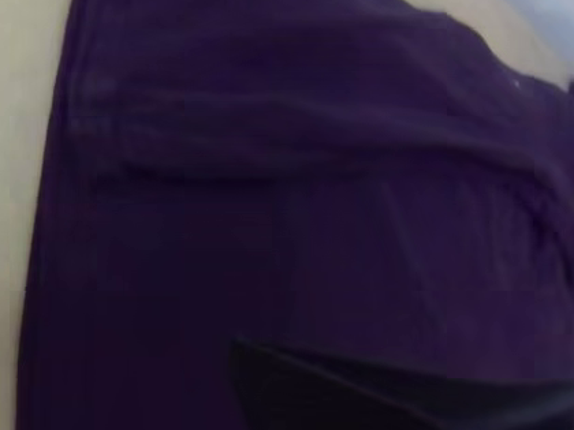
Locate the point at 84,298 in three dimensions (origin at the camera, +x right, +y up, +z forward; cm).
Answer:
(-7.5, -3.2, 16.2)

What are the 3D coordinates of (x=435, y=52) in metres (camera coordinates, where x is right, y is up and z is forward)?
(0.120, 0.117, 0.331)

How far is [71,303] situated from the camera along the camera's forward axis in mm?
159

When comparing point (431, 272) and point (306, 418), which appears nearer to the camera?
point (306, 418)

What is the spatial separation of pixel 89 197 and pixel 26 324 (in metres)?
0.055

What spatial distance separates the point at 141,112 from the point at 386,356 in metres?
0.178

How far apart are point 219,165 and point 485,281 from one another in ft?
0.757

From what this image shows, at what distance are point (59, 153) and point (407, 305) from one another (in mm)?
204

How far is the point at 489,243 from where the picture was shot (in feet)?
1.121

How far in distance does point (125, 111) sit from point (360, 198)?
13.5cm

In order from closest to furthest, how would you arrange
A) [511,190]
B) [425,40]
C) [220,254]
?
[220,254]
[425,40]
[511,190]

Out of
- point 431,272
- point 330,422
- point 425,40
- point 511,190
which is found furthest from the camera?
point 511,190

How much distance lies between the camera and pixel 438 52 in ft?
1.098

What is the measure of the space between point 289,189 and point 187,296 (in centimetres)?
7.5

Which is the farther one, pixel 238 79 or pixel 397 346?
pixel 397 346

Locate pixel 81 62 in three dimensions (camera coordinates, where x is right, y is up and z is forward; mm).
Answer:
(-82, 66, 177)

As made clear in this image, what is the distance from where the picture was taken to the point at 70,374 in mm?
153

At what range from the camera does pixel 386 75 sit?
0.283 meters

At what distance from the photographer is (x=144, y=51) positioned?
0.194m

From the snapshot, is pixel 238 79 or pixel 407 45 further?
pixel 407 45

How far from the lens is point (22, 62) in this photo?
168 millimetres

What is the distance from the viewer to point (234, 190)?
211 mm

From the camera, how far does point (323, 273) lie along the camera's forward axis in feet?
0.764
